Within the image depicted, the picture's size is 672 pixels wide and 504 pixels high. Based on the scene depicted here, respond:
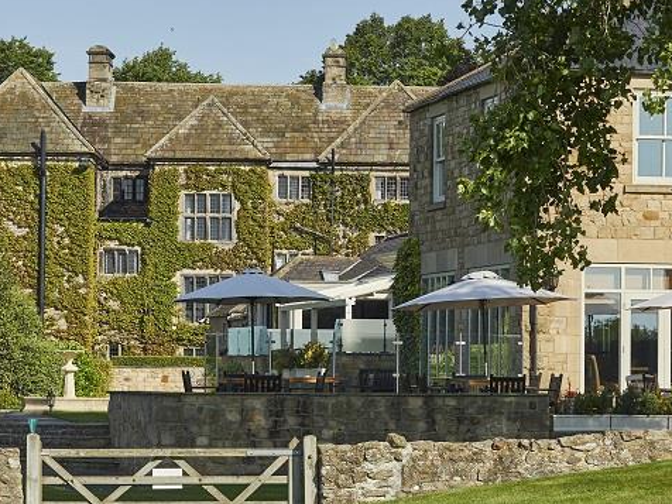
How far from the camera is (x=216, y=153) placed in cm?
6739

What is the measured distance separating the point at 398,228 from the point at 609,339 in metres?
33.6

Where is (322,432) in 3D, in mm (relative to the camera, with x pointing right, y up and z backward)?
(-214, -2885, -31068)

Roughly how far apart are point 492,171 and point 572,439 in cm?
403

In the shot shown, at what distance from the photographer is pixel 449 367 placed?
37128 millimetres

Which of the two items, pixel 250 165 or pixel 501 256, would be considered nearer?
pixel 501 256

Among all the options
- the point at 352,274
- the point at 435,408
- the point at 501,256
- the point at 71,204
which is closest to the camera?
the point at 435,408

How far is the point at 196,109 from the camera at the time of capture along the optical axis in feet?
226

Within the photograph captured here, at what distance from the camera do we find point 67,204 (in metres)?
65.9

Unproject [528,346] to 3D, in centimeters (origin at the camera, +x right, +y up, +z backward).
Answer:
(341, -168, -3442)

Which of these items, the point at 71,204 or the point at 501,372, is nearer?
the point at 501,372

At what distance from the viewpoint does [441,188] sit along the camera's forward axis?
39549mm

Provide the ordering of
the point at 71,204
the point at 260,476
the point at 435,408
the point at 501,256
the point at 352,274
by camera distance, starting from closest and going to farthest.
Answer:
1. the point at 260,476
2. the point at 435,408
3. the point at 501,256
4. the point at 352,274
5. the point at 71,204

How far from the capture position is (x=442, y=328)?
126 ft

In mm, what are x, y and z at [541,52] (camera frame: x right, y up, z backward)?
(2444, 2368, -23163)

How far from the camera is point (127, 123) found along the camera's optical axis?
71.7 meters

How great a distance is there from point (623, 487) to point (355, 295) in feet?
73.5

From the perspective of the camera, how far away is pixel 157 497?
98.8 feet

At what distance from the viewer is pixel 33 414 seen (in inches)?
1926

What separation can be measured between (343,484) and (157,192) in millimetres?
44401

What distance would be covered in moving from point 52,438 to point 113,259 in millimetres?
31508

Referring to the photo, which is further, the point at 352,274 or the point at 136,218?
the point at 136,218

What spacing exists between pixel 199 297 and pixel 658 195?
8.43 m
